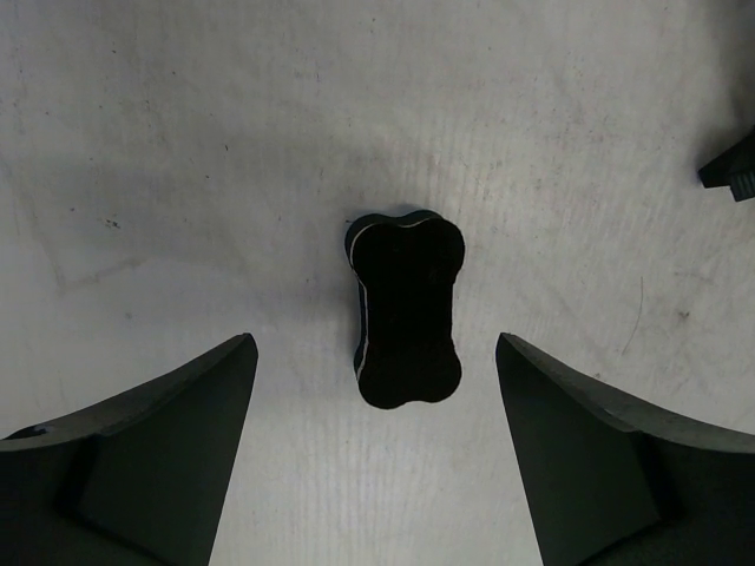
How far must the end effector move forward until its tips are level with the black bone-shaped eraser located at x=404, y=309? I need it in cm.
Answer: 1.6cm
